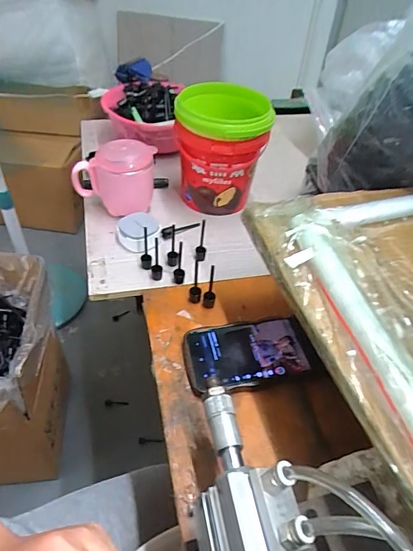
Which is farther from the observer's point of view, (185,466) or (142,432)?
(142,432)

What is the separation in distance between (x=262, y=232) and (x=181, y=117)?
0.231 m

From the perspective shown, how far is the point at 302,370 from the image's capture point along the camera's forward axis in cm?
41.7

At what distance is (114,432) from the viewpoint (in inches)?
43.15

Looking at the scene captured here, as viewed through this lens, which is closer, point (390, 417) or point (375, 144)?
point (390, 417)

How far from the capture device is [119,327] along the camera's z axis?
1.315m

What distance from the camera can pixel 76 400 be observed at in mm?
1170

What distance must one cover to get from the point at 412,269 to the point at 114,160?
388 millimetres

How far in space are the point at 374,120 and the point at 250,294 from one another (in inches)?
9.30

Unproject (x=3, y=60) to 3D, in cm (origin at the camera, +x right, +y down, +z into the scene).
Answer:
(-72.6, -76.8, 144.4)

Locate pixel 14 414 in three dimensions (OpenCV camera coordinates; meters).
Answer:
(-0.366, 0.264, 0.770)

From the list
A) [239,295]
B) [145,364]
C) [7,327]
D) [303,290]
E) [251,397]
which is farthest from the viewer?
[145,364]

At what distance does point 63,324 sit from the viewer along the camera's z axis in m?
1.309

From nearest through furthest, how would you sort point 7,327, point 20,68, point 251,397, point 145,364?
point 251,397, point 7,327, point 145,364, point 20,68

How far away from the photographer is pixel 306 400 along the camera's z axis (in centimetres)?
40.4

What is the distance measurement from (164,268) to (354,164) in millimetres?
262

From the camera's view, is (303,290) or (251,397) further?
(251,397)

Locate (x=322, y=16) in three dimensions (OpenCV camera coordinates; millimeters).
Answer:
(449, -1003, 1566)

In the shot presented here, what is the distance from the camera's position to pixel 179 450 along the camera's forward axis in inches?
14.36

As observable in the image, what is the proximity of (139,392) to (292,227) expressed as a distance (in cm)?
92.8

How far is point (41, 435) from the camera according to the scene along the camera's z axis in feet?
2.843

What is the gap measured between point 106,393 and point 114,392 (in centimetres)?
2.3

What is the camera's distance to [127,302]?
4.445 ft
